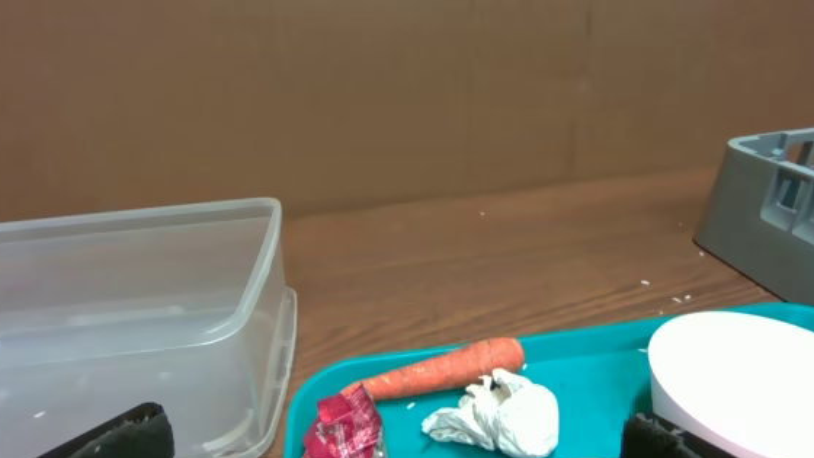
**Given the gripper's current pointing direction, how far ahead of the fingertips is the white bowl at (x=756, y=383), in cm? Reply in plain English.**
The approach depth from the fingertips to the white bowl at (x=756, y=383) is about 13.3 cm.

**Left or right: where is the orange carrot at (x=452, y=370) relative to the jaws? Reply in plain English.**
Relative to the gripper, the orange carrot at (x=452, y=370) is on the right.

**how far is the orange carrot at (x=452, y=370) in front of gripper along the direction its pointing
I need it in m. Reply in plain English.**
Looking down the gripper's axis, the fingertips are behind the orange carrot at (x=452, y=370) by 0.182 m.

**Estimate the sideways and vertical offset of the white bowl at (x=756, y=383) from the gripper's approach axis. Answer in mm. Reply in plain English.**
Aligning the claw with the white bowl at (x=756, y=383) in the end effector's frame takes 199 mm to the right and 101 mm down.

